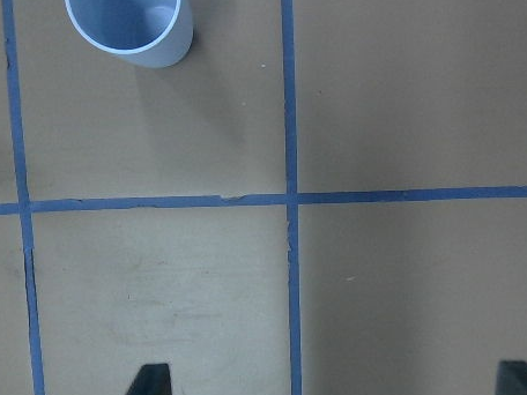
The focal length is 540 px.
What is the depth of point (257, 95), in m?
0.469
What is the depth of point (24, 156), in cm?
47.7
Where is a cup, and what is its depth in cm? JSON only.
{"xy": [131, 12], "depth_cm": 45.1}
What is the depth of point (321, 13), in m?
0.460
